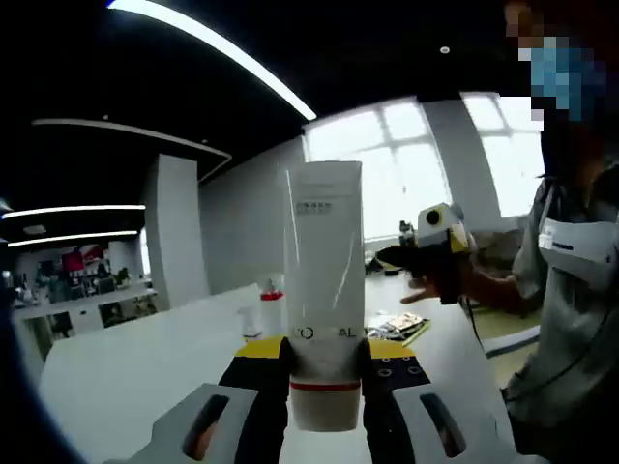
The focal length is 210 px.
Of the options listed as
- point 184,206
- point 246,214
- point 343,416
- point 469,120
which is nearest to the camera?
point 343,416

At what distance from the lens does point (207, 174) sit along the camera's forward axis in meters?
3.203

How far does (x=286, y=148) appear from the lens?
278.0 centimetres

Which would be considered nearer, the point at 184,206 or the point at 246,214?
the point at 184,206

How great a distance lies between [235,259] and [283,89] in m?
2.652

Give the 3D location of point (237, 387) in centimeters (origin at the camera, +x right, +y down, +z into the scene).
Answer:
(-3.2, 5.6, 6.1)

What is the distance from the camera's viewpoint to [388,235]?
7.801ft

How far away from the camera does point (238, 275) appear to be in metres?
3.237

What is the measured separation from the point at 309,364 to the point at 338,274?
54 mm

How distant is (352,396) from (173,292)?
292.7 centimetres

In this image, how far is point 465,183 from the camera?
186.9cm

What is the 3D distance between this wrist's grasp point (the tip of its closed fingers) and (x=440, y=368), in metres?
0.239

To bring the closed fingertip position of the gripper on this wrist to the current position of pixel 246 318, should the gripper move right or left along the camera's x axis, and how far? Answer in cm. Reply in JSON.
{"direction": "left", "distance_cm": 11.4}

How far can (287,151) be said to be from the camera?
2.775m

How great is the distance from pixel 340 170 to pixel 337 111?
2949 millimetres

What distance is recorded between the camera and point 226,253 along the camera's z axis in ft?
10.853

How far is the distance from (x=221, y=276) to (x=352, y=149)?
118.77 inches

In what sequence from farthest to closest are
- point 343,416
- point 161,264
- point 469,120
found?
point 161,264 → point 469,120 → point 343,416

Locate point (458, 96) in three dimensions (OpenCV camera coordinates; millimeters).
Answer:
(1840, -1953, 1690)

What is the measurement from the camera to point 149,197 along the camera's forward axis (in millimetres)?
2149

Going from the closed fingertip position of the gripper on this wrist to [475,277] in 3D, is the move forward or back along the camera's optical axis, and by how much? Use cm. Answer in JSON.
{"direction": "forward", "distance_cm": 14.0}

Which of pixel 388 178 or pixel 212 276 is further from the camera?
pixel 212 276

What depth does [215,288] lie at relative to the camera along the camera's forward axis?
3499mm

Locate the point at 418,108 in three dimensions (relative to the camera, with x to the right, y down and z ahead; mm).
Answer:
(1295, -1774, 2030)

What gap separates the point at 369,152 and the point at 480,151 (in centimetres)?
145.3

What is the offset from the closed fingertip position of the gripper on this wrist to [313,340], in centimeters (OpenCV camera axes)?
(-0.1, 0.1, -2.3)

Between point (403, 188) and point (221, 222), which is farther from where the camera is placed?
point (221, 222)
